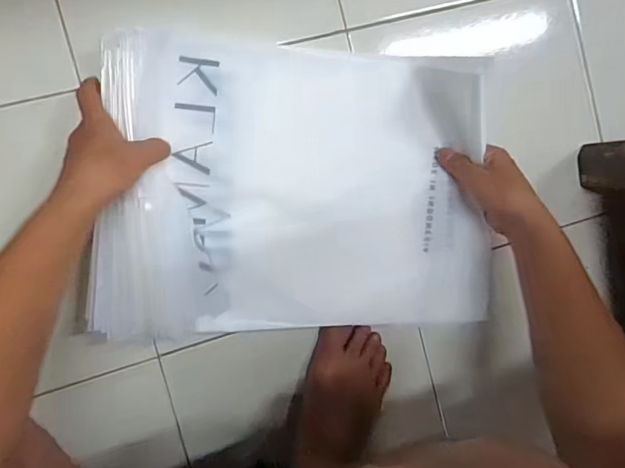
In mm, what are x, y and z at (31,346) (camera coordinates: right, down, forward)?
(-186, 73, 312)

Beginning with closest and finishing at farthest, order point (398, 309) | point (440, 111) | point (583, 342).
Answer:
point (583, 342)
point (440, 111)
point (398, 309)

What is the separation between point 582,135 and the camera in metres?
0.615

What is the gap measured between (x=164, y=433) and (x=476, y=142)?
465 millimetres

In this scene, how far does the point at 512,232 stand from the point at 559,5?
1.063 feet

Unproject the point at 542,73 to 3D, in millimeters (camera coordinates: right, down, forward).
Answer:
(310, -219, 624)

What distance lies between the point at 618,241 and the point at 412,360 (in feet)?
0.927

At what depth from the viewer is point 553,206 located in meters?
0.663

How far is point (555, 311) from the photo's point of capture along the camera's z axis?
0.435 meters

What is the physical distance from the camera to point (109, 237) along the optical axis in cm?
45.6

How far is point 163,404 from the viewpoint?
53.5 centimetres

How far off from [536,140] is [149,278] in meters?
0.542

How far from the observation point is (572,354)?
1.383 ft

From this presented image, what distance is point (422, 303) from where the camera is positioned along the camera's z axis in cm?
58.2

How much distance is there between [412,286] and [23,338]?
0.410 m

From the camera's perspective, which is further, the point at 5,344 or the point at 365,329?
the point at 365,329

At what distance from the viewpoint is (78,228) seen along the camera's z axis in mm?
357

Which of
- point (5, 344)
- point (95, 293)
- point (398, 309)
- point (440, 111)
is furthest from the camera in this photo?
point (398, 309)

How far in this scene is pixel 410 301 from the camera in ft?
1.912

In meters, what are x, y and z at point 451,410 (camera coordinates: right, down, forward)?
(0.167, 0.210, 0.600)

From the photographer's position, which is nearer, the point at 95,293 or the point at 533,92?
the point at 95,293

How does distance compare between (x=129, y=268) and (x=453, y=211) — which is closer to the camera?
(x=129, y=268)

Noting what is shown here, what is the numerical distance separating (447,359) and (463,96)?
0.315 meters
